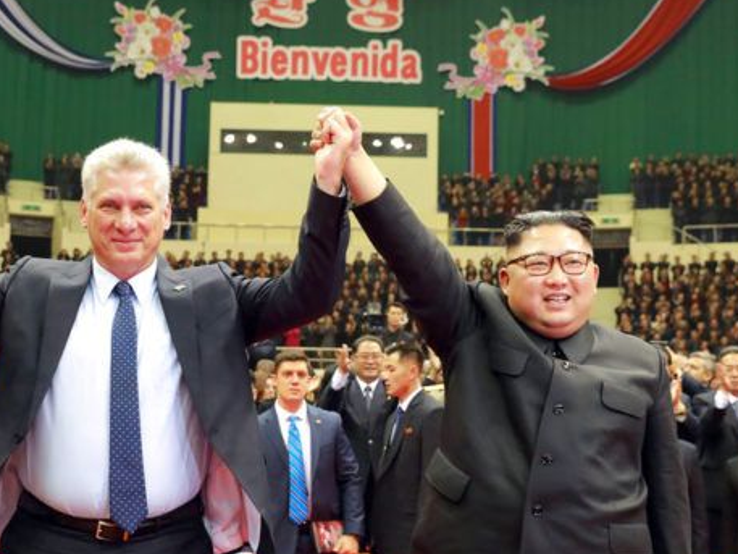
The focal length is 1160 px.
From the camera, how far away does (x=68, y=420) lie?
2.08 metres

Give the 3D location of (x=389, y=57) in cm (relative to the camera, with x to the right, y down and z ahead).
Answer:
(42, -443, 2345)

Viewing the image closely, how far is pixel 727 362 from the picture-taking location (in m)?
6.41

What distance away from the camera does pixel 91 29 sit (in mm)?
23651

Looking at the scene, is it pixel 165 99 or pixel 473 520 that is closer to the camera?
pixel 473 520

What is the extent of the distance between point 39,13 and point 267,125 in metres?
5.37

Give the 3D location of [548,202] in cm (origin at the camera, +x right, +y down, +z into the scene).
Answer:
(334, -138, 2162)

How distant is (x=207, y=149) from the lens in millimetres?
23099

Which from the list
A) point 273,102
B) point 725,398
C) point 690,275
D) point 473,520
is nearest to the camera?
point 473,520

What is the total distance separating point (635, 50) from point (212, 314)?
2256 cm

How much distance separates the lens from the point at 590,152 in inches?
921

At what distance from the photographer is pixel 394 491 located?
492 cm

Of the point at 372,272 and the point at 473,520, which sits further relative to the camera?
the point at 372,272

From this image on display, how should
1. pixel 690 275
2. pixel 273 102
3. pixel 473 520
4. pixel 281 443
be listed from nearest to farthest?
pixel 473 520 → pixel 281 443 → pixel 690 275 → pixel 273 102

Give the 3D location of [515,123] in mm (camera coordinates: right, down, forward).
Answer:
(2962, -3090, 23412)

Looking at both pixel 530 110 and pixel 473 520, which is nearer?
pixel 473 520

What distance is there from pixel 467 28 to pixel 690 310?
28.7 feet

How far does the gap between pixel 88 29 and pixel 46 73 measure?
124 cm

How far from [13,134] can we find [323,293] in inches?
881

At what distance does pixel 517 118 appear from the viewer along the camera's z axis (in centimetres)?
2345

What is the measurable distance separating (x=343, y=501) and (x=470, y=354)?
2.78 m

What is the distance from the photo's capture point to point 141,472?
205 centimetres

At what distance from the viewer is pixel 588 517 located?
208 centimetres
